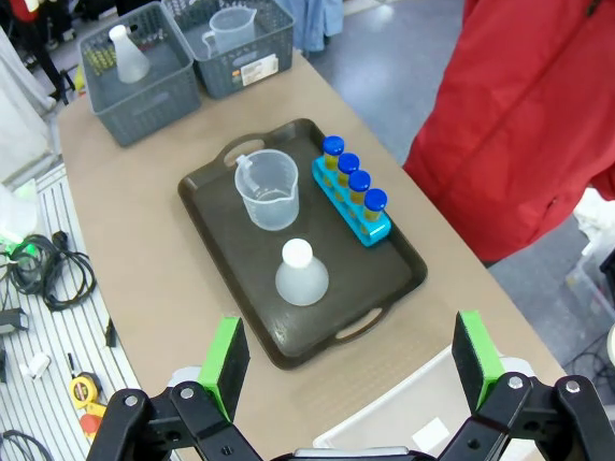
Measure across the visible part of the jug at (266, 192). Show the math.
Real size ~ 13.7 cm
Opposite edges: (265, 148), (268, 230)
Apparent size = sqrt((268 - 265)**2 + (230 - 148)**2) = 82 px
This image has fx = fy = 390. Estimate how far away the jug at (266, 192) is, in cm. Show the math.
Distance = focal length * real size / apparent size = 390 * 13.7 / 82 = 65.2 cm
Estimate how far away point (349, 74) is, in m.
2.087
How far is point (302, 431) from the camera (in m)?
0.519
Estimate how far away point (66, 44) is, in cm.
214.2
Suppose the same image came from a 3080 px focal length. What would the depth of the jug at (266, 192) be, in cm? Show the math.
Distance = focal length * real size / apparent size = 3080 * 13.7 / 82 = 514.6 cm
